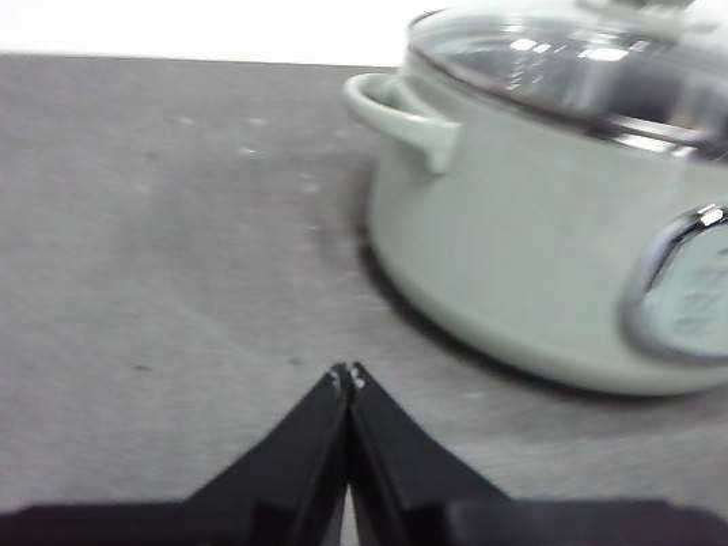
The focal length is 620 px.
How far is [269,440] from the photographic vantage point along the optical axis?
0.096 meters

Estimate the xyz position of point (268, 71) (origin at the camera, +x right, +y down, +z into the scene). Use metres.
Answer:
(-0.113, -0.238, 0.721)

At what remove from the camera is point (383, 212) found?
34.7 cm

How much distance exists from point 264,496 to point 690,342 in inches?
9.59

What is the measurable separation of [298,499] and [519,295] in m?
0.220

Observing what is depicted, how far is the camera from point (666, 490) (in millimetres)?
275

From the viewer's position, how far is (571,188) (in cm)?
25.2

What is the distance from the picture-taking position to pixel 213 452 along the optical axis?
0.855 ft

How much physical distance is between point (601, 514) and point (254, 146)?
50.7cm

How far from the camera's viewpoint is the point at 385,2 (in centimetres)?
75.1

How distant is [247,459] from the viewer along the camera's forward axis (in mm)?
90

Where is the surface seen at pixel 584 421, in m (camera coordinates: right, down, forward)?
(0.106, 0.072, 0.304)

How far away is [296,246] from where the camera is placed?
1.327ft

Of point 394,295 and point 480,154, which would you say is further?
point 394,295

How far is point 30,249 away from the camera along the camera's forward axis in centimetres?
36.2

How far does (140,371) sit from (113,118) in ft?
1.092

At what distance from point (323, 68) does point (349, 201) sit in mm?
353

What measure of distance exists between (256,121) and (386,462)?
20.86 inches

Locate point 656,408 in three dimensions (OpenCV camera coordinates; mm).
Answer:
(147, 68, 318)

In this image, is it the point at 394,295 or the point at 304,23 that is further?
the point at 304,23

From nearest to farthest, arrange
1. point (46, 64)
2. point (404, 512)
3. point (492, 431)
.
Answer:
point (404, 512) < point (492, 431) < point (46, 64)

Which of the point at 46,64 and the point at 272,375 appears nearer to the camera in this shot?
the point at 272,375

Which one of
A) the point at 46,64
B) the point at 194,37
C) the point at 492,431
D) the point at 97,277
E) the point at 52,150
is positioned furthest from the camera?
the point at 194,37
